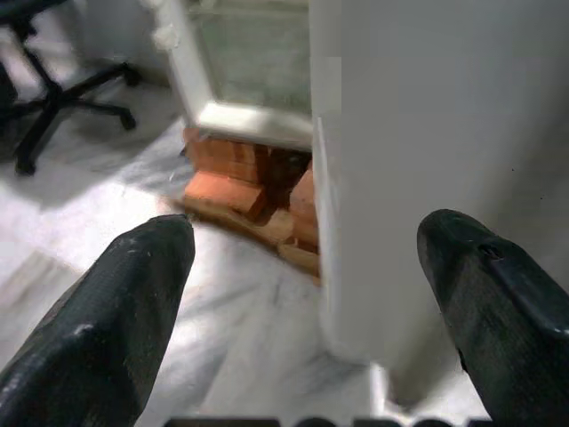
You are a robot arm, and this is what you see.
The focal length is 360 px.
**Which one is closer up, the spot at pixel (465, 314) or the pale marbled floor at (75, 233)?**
The spot at pixel (465, 314).

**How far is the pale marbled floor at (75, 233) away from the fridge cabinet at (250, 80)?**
62.4 cm.

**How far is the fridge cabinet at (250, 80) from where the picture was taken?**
82.5 cm.

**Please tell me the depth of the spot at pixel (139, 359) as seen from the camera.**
6.7 cm.

